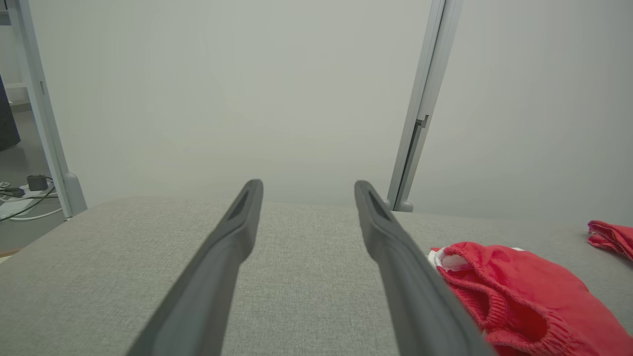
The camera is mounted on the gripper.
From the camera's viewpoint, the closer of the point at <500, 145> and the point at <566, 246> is the point at <566, 246>.
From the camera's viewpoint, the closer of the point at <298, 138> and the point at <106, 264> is the point at <106, 264>.
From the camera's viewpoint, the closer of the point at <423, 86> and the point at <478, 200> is the point at <423, 86>.
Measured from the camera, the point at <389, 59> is 23.4 inches away.
